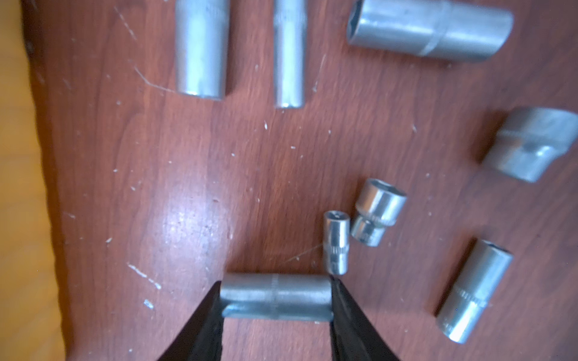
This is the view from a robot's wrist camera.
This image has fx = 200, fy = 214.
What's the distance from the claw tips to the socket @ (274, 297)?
1.4 cm
